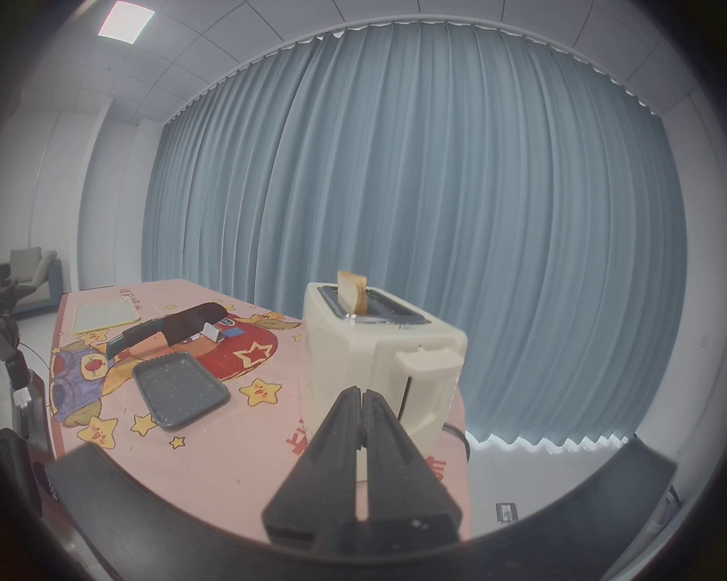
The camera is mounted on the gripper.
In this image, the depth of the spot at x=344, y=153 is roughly ninety-four centimetres.
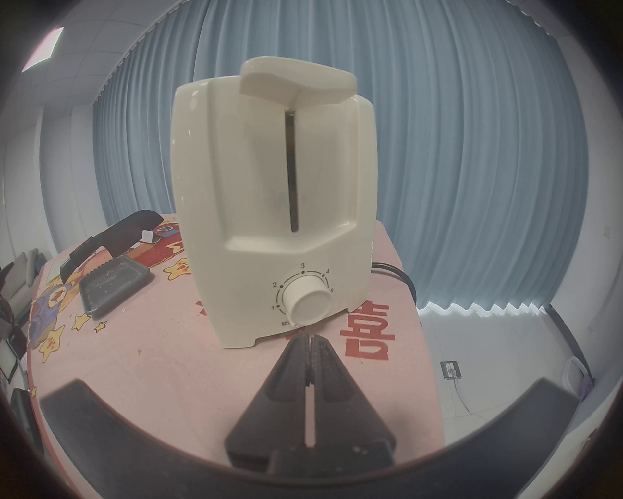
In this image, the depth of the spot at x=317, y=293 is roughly nine centimetres.
